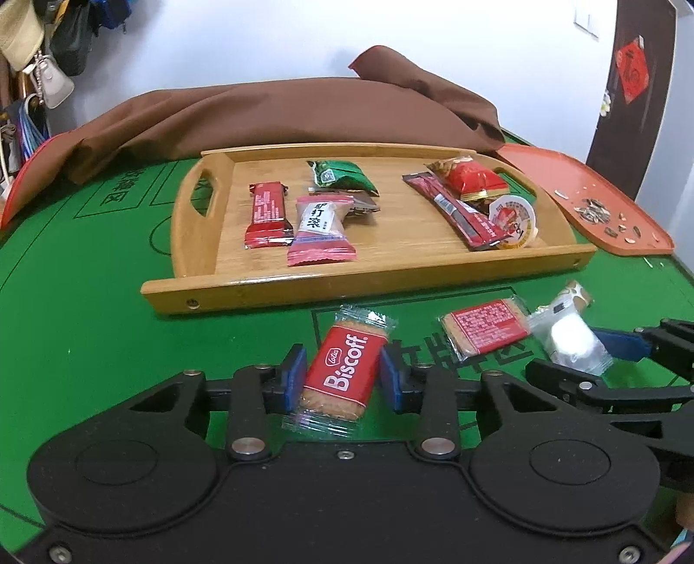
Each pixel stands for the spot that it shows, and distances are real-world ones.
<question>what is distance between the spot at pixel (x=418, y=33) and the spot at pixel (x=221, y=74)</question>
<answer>610 mm</answer>
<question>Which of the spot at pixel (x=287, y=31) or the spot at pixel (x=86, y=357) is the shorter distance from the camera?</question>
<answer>the spot at pixel (x=86, y=357)</answer>
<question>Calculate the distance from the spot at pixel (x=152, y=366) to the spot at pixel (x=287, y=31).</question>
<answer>938 mm</answer>
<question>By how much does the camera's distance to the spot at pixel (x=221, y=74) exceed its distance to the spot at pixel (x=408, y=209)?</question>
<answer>470 mm</answer>
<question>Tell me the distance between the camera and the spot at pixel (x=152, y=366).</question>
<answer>161 mm</answer>
